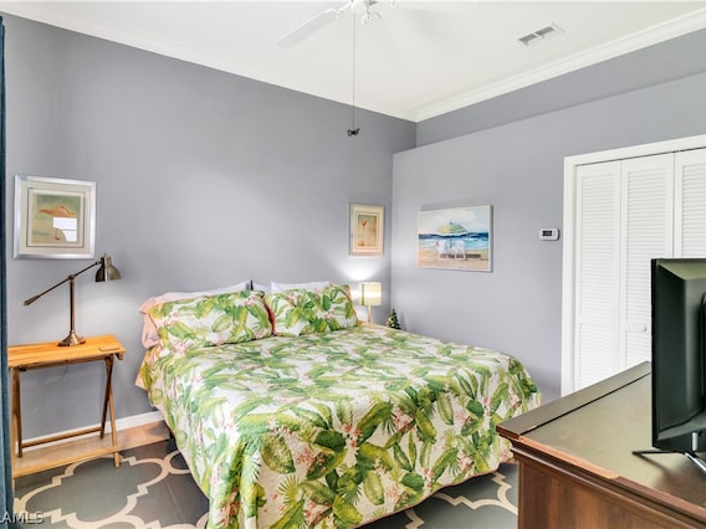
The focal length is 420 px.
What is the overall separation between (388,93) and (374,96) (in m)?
0.15

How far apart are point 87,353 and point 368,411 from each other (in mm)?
1794

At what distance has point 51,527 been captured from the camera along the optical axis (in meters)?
2.00

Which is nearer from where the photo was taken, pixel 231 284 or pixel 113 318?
pixel 113 318

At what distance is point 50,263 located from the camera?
2824 mm

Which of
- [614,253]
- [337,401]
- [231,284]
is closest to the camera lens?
[337,401]

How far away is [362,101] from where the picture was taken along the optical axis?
14.2 ft

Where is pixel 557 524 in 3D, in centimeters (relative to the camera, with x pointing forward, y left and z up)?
(95, -46, -59)

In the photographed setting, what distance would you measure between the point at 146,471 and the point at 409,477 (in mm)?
1615

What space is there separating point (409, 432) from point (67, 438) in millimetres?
2417

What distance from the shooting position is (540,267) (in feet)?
11.2

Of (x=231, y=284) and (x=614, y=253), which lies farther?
(x=231, y=284)

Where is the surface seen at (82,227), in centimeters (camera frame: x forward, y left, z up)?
(292, 187, 25)

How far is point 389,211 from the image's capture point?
4707 millimetres

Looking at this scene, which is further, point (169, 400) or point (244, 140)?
point (244, 140)

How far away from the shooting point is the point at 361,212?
4.43 meters

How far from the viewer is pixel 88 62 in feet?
9.62

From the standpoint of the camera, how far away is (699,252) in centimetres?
260

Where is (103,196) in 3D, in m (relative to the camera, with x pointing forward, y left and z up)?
(3.00, 1.78, 0.48)

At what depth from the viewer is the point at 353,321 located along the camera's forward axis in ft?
11.9

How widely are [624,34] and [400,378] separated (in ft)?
9.68

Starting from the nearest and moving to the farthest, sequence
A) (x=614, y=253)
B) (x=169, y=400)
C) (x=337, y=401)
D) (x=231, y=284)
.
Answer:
(x=337, y=401) → (x=169, y=400) → (x=614, y=253) → (x=231, y=284)

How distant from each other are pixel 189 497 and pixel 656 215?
3.33m
